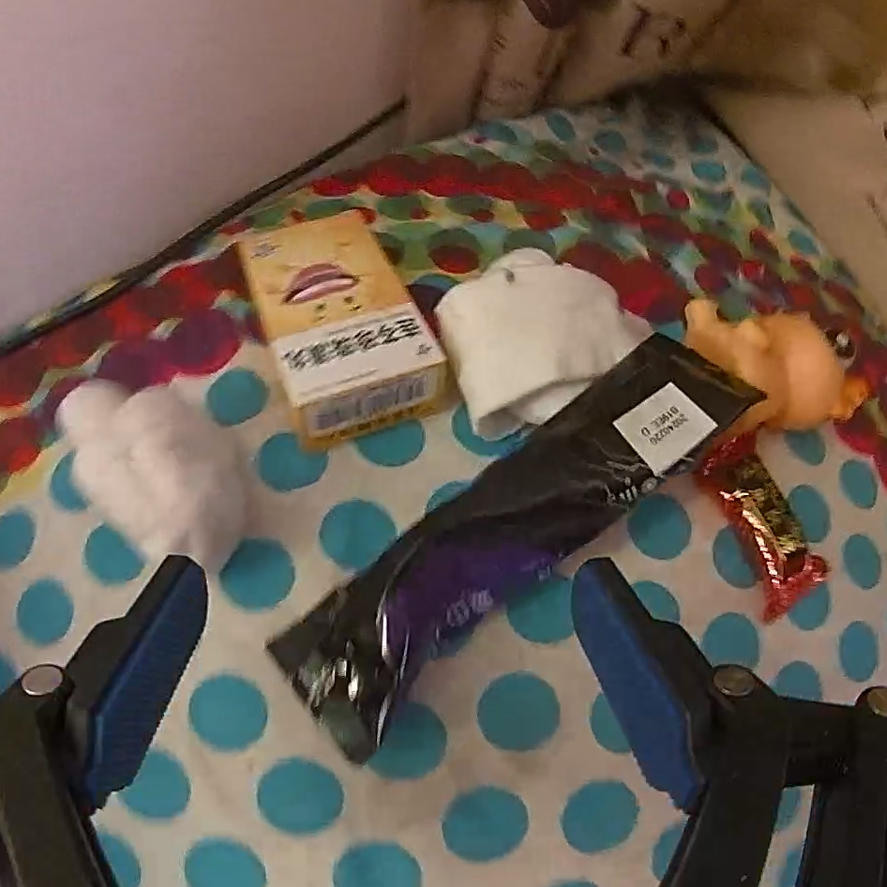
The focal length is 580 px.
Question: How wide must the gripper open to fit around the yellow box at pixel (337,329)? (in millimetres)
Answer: Probably around 51 millimetres.

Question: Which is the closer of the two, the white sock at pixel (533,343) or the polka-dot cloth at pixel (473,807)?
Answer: The polka-dot cloth is nearer.

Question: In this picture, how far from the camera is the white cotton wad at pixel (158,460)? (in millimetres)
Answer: 151 millimetres from the camera.

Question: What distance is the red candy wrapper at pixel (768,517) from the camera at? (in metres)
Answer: Roughly 0.157 metres from the viewpoint.

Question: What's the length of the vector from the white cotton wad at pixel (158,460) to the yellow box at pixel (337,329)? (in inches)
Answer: 2.8 inches

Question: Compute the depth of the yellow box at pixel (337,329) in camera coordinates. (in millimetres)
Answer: Close to 185 millimetres.

